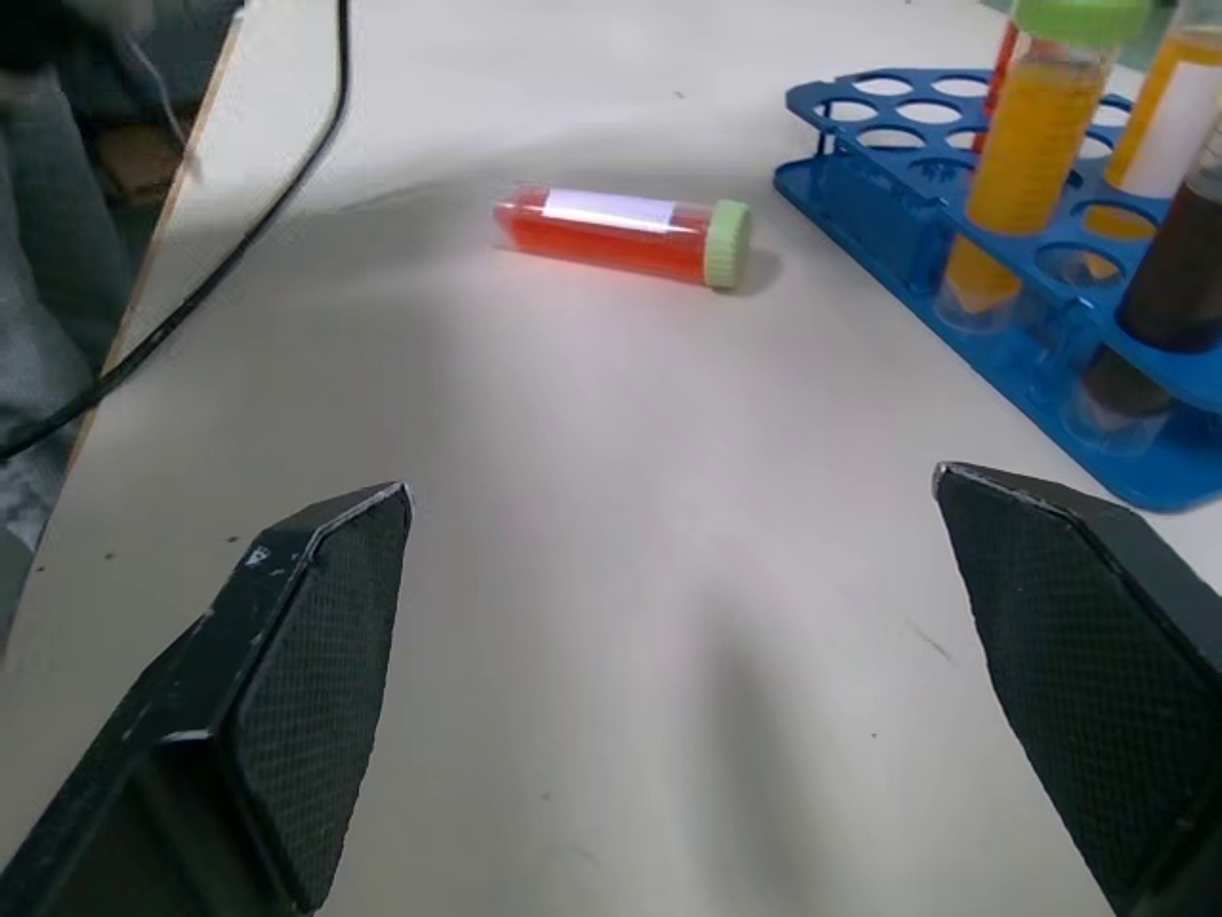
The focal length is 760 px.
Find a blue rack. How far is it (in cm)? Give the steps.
Location: (884, 182)
Endpoints: (954, 348), (1104, 182)
Apparent size = sqrt((1104 - 954)^2 + (348 - 182)^2) = 224 px
Actual size: about 8.7 cm
Depth = focal length * actual size / apparent size = 760 * 8.7 / 224 = 29.5 cm
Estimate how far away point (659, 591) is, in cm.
20.4
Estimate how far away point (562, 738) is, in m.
0.175
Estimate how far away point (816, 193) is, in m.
0.353
